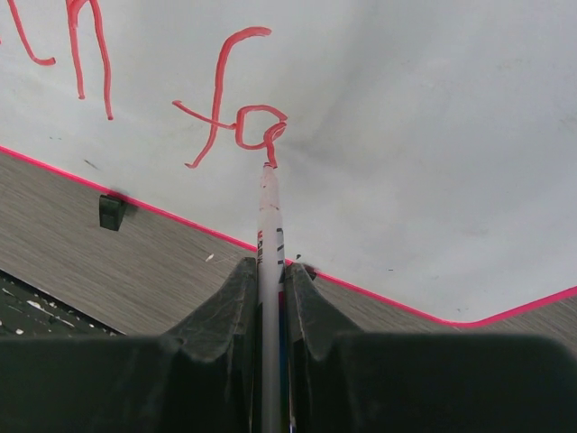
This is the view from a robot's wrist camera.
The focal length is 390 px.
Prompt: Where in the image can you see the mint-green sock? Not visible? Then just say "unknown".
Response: unknown

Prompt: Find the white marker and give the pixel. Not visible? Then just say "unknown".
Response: (268, 225)

